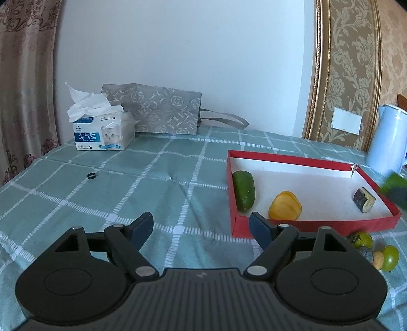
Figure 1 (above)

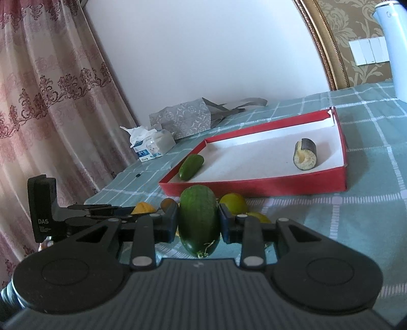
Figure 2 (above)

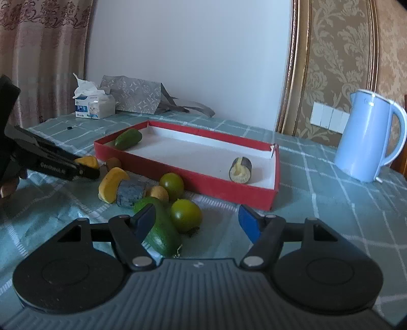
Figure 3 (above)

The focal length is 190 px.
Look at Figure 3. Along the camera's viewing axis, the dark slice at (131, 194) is 8.2 inches out.
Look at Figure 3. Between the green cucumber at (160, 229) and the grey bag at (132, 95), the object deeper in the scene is the grey bag.
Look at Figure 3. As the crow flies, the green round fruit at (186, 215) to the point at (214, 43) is 32.8 inches.
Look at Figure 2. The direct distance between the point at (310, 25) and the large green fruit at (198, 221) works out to 27.6 inches.
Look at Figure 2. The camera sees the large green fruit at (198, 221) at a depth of 4.4 inches.
